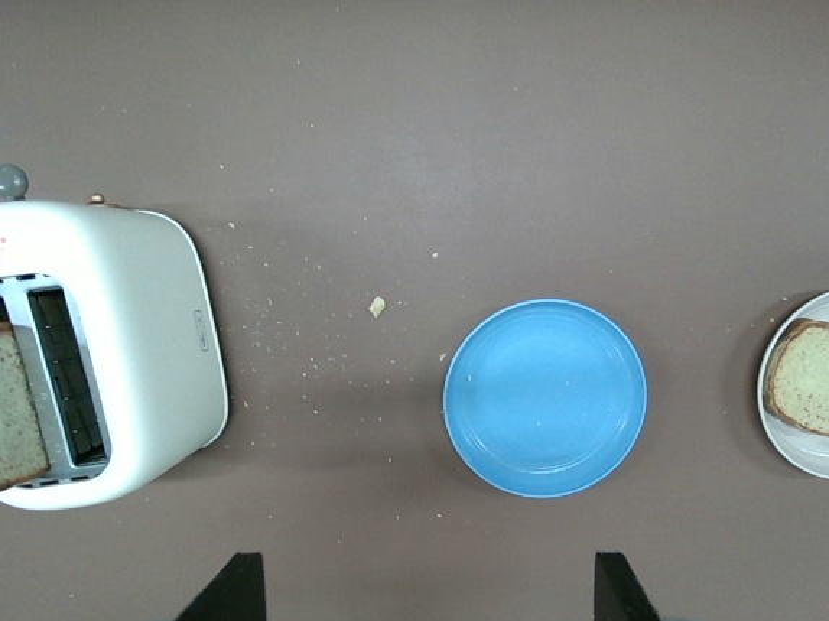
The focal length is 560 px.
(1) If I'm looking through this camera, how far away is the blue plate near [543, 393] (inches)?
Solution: 22.2 inches
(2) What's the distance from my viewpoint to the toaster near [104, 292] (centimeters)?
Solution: 38.6 centimeters
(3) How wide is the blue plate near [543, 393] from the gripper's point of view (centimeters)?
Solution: 19.9 centimeters
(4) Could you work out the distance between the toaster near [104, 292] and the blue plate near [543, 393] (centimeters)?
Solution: 38.3 centimeters
